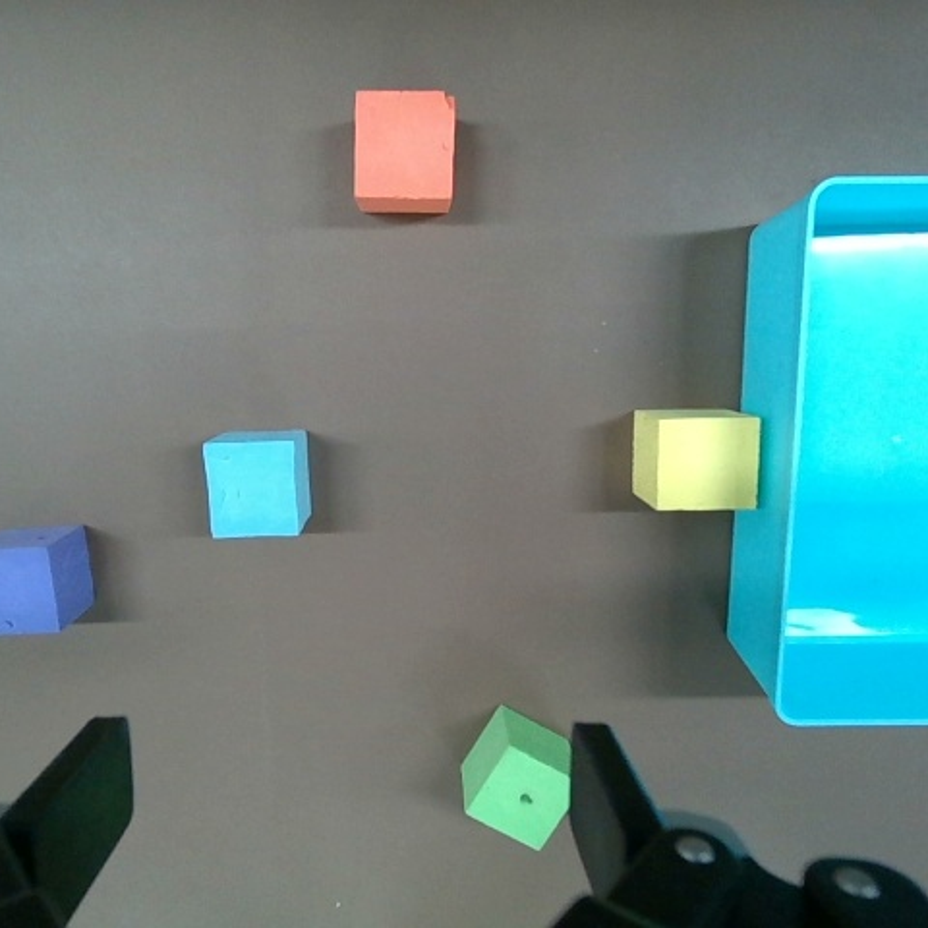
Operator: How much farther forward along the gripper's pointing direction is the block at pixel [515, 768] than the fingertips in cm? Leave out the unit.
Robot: 32.4
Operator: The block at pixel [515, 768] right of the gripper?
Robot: Yes.
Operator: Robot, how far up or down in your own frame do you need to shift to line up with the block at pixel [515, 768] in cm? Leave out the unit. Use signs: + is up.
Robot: -18.5
